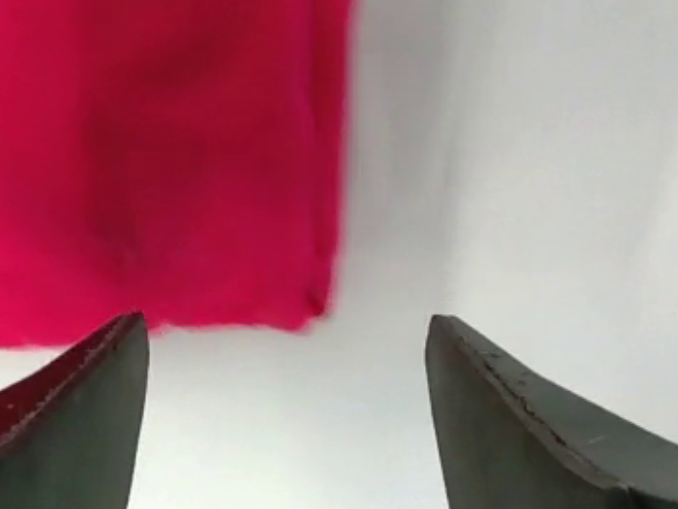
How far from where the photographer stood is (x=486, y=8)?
15.7 cm

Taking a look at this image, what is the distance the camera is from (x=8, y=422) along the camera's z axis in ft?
0.292

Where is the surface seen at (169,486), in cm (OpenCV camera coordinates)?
(-4.7, 6.5, 21.0)

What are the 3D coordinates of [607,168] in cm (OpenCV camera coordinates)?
(5.8, -1.9, 16.8)

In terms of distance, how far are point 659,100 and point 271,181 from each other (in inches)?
3.27

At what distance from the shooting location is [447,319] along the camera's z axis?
0.462ft

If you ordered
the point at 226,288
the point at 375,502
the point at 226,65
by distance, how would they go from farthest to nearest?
1. the point at 375,502
2. the point at 226,288
3. the point at 226,65

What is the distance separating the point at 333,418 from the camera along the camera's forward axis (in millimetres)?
197

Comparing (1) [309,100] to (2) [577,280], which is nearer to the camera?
(1) [309,100]

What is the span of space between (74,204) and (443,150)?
83 mm

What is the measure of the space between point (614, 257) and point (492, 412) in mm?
85

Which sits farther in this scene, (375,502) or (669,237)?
(375,502)

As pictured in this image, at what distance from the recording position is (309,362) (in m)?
0.191

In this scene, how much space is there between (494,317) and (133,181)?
0.089 m

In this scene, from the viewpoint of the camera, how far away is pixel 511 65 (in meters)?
0.161

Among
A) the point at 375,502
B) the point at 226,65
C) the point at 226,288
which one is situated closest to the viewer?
the point at 226,65

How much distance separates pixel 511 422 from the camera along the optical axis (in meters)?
0.094

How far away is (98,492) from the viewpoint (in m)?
0.109

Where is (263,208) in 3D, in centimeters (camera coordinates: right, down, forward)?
(-1.7, -1.0, 16.5)

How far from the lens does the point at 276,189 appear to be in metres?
0.163

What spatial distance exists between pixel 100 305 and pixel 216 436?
1.94 inches

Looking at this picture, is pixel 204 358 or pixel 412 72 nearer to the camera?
pixel 412 72

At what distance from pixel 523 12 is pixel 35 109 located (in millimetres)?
105
